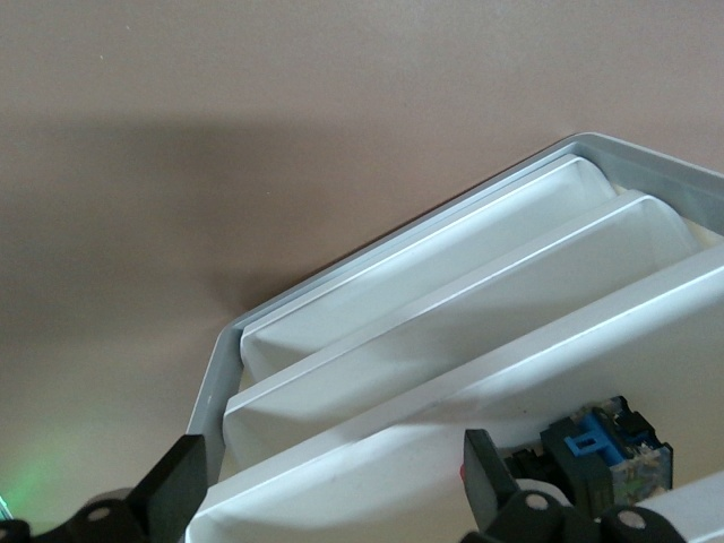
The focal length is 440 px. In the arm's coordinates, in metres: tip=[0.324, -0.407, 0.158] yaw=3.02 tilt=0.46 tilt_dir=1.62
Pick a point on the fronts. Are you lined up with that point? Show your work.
Fronts: pixel (453, 338)
Going straight down, the gripper lands at: (330, 244)
Error right in the image ~ 0.064 m
Error up in the image ~ -0.016 m
Image right, in the arm's axes = (cos(yaw), sin(yaw)) = (cos(3.02), sin(3.02)) = (-0.993, 0.121)
Image up, in the arm's axes = (-sin(yaw), cos(yaw)) = (-0.121, -0.993)
Move = error right * image right + error up * image up = 0.064 * (-0.993, 0.121) + (-0.016) * (-0.121, -0.993) = (-0.062, 0.024) m
Goal = tip + move = (0.324, -0.407) + (-0.062, 0.024) = (0.262, -0.383) m
Length of the move = sqrt((-0.062)**2 + 0.024**2) = 0.066 m
Lined up (within 0.02 m)? 0.066 >= 0.02, so no
